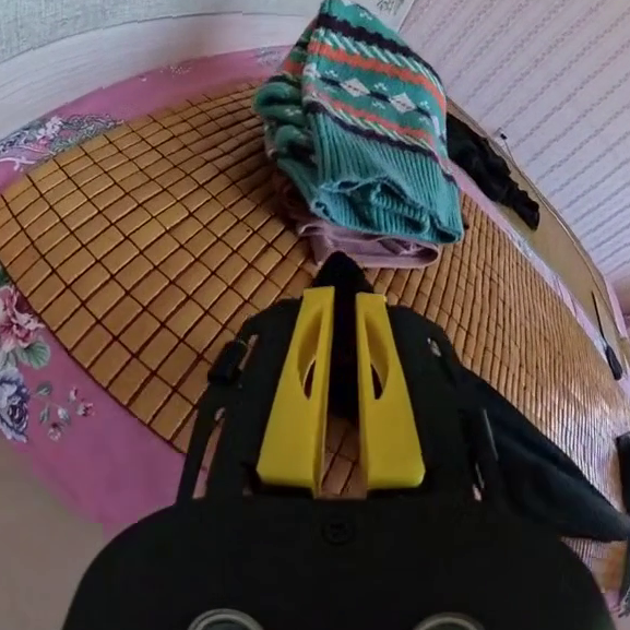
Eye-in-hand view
Question: Of the spot at (521, 283) and the spot at (246, 308), which one is farther from the camera?
Answer: the spot at (521, 283)

Question: How much more remote from the camera is the spot at (242, 127) than the spot at (257, 283)?
Answer: 107 mm

Question: how far away is the spot at (623, 223) from the camera in this shot
Answer: 1322 mm

Question: need distance the spot at (466, 26) to the spot at (257, 283)
Answer: 1940 mm

Question: Depth to the spot at (466, 26), please.
Answer: 1091 mm

Question: Depth reading at the spot at (599, 472)?
Answer: 582 mm

